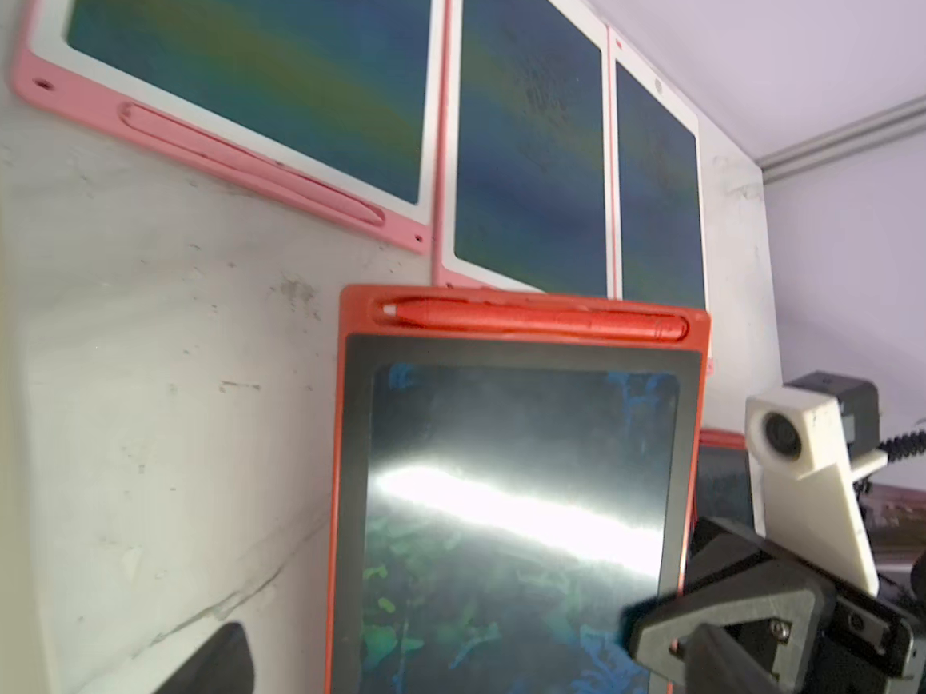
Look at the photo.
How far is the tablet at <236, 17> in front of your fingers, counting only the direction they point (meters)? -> 0.226 m
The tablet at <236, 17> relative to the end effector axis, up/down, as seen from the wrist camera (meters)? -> 0.104 m up
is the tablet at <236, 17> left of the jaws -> Yep
